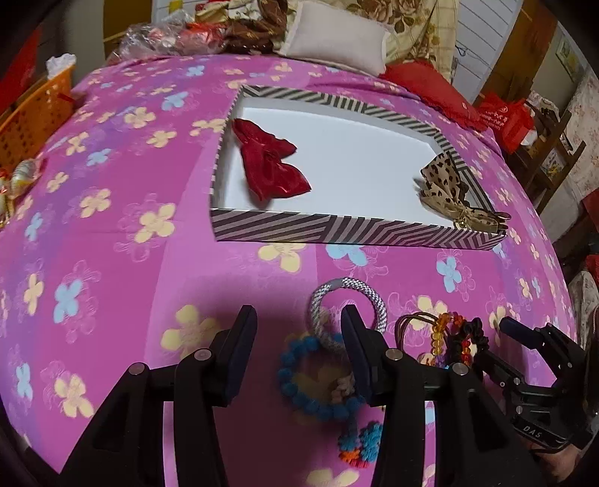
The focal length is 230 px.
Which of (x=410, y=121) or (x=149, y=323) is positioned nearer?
(x=149, y=323)

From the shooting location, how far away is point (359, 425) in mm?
116

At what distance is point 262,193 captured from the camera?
0.162 meters

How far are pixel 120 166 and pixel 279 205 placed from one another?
0.623 feet

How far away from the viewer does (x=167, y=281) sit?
0.141m

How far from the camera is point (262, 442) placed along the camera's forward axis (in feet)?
0.334

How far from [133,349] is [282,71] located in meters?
0.547

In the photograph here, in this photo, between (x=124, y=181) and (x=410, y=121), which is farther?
(x=410, y=121)

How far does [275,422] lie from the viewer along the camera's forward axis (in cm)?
11.0

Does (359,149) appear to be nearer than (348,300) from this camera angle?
No

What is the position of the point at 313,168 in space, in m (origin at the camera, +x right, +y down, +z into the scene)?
(0.014, -0.085, 0.224)

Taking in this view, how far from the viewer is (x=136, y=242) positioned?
0.149 metres

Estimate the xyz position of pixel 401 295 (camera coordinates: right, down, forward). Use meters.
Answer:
(0.082, 0.035, 0.172)

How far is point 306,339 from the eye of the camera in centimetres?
13.8

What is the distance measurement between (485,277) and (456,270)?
5.8cm

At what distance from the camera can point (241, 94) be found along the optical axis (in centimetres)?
23.8

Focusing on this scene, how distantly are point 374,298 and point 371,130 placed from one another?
0.263m
